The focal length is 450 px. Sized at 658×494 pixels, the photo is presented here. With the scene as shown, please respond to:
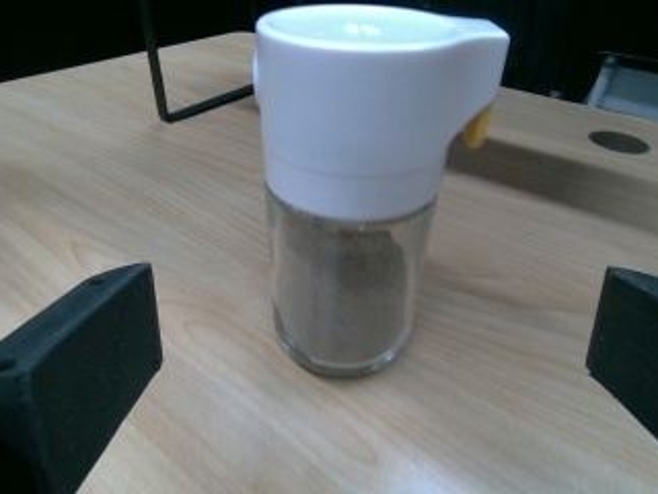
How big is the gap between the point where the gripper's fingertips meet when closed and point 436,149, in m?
0.039

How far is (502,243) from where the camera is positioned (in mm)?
246

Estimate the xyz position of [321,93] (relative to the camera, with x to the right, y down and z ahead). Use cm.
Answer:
(-0.2, -3.7, 10.8)

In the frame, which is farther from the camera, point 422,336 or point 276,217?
point 422,336

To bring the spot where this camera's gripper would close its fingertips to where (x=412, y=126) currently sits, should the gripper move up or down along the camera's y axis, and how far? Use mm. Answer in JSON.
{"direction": "up", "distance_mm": 37}

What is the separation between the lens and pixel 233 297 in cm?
20.5

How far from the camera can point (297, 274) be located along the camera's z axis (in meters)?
0.146

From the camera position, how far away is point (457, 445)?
15.3cm

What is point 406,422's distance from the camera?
0.522 feet

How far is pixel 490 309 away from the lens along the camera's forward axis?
0.206m

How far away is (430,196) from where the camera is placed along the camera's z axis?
0.132m

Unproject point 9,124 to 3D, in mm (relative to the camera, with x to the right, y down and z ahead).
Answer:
(-243, -93, 339)

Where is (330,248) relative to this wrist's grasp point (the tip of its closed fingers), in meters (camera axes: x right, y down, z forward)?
(-0.009, -0.006, 0.022)

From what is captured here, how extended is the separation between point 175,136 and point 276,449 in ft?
0.845

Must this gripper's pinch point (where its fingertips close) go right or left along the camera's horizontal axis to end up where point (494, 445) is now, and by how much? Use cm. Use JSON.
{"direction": "right", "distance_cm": 4.8}

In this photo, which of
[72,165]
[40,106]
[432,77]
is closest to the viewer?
[432,77]

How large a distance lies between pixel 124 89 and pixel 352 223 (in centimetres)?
36.4

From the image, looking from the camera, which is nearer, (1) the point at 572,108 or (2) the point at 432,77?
(2) the point at 432,77

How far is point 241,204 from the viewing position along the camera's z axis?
26.5cm

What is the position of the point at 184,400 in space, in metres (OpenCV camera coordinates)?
(-0.053, 0.056, 0.162)

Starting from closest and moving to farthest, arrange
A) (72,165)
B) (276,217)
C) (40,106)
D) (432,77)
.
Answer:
(432,77)
(276,217)
(72,165)
(40,106)

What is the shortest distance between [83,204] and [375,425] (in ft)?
0.678

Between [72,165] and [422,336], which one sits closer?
[422,336]

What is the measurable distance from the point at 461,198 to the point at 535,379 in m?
0.135

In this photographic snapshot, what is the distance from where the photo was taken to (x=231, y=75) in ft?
1.471

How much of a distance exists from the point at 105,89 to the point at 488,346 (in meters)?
0.391

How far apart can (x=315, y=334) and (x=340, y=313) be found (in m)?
0.015
